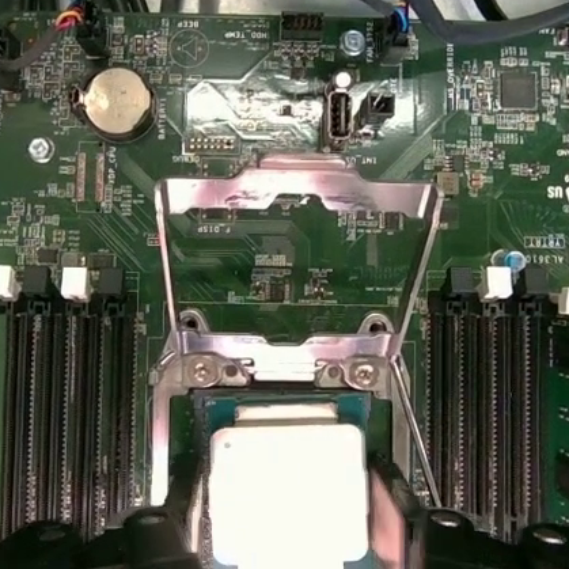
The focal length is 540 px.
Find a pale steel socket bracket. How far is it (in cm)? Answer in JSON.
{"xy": [197, 360], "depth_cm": 15.4}
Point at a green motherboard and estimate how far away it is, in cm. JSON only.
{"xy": [484, 122], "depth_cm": 16.5}
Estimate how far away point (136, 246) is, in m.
0.162
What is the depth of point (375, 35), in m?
0.166
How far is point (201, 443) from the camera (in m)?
0.154
